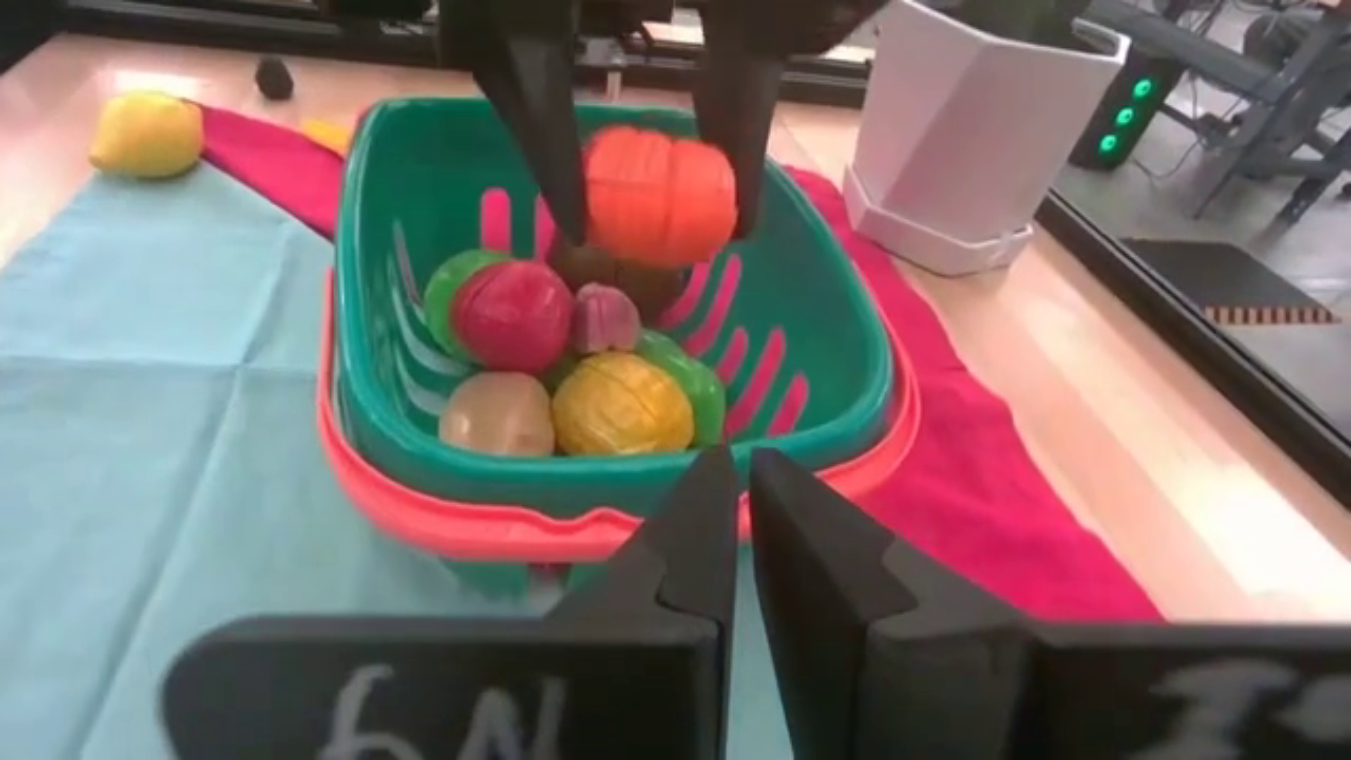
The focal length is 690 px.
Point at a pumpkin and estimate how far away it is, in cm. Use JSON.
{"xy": [659, 195], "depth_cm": 19.9}
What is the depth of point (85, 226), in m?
0.33
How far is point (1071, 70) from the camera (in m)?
0.36
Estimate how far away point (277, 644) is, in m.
0.03
